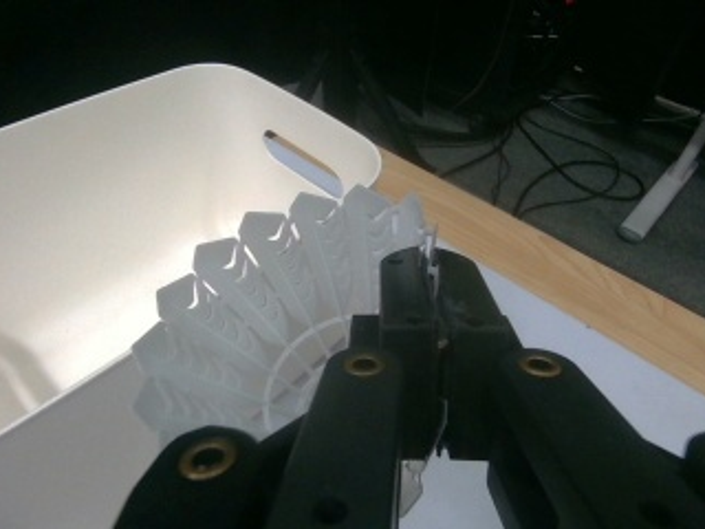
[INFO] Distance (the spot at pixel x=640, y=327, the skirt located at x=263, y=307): 36.4 cm.
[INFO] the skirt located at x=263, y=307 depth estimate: 16.5 cm.
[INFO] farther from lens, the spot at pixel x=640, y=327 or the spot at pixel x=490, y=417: The spot at pixel x=640, y=327.
